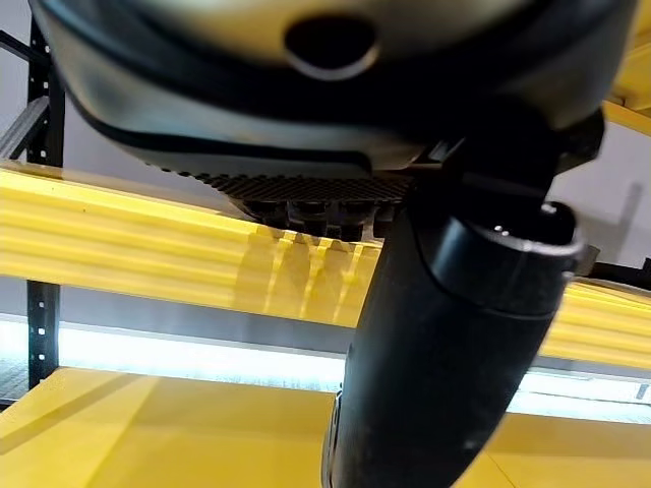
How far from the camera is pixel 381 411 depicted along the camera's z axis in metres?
0.078

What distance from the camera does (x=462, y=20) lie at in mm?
45

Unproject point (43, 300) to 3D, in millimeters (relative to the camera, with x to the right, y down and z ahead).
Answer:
(-589, 88, 605)

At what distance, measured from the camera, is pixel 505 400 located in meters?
0.072

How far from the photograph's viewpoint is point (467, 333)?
0.065 m

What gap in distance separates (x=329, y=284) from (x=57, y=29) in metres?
0.105

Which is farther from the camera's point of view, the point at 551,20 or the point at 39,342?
the point at 39,342

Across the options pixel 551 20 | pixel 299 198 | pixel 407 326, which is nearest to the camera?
pixel 551 20

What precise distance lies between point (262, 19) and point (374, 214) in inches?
3.29

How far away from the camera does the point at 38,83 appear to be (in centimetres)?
58.8

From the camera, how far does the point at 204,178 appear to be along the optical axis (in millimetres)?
68

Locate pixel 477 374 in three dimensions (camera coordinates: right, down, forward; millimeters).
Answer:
(30, 26, 69)

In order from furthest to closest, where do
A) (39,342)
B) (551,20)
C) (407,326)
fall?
(39,342)
(407,326)
(551,20)

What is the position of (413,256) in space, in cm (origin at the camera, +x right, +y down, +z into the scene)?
(1.6, 0.0, 6.7)

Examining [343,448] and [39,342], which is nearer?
[343,448]

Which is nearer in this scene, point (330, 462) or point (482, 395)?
point (482, 395)

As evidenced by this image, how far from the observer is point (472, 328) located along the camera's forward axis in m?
0.065

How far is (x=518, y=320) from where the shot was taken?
6.3 centimetres

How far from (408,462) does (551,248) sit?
6.2cm

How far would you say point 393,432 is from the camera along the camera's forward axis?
0.258ft
